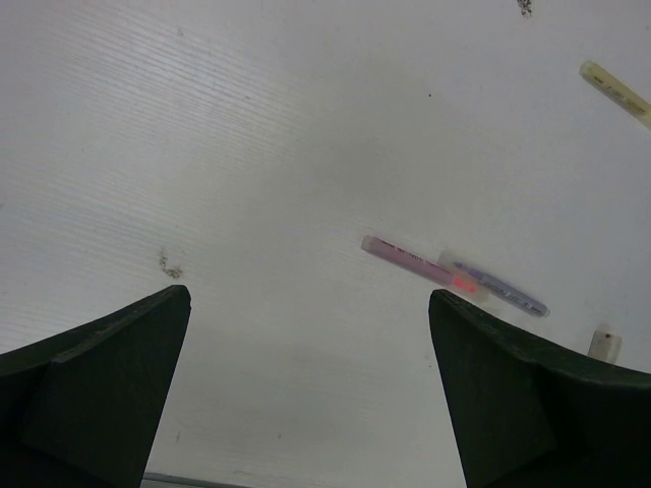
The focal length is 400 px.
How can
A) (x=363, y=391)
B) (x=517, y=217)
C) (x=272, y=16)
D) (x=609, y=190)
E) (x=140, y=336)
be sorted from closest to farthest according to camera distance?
(x=140, y=336), (x=272, y=16), (x=363, y=391), (x=517, y=217), (x=609, y=190)

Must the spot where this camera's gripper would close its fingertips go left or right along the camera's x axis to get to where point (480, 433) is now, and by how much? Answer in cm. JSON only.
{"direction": "right", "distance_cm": 4.7}

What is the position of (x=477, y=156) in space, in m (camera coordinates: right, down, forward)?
(0.128, -0.078, 0.325)

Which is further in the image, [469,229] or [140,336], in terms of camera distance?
[469,229]

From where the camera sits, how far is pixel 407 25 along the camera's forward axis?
0.301 meters

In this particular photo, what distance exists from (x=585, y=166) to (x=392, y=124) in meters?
0.194

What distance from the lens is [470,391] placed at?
10.8 cm

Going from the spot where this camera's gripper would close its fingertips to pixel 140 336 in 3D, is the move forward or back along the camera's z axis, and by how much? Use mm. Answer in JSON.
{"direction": "back", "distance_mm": 38}

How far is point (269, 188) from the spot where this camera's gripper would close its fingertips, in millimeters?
147

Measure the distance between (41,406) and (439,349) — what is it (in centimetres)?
11.2

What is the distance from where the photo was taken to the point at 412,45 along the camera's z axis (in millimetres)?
303

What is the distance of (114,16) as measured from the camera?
247 millimetres

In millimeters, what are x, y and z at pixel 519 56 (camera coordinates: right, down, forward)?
(167, -163, 331)

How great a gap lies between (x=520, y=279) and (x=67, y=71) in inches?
14.56

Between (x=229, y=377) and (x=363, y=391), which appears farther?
(x=363, y=391)

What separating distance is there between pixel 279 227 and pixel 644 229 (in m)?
0.356

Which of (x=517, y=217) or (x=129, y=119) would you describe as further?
(x=517, y=217)

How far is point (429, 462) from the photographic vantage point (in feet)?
1.081

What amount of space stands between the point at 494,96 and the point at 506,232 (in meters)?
0.114

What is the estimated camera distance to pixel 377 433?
1.031 ft

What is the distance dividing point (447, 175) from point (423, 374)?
0.162 meters

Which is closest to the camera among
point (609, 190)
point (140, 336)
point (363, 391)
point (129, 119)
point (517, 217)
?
point (140, 336)

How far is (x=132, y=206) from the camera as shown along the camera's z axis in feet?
0.841

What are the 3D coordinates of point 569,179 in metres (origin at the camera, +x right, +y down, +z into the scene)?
(0.222, -0.064, 0.352)

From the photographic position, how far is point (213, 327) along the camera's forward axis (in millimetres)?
275

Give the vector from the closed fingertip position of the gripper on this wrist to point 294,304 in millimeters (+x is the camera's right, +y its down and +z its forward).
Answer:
(-14, 22, 140)

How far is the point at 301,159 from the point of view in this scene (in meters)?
0.285
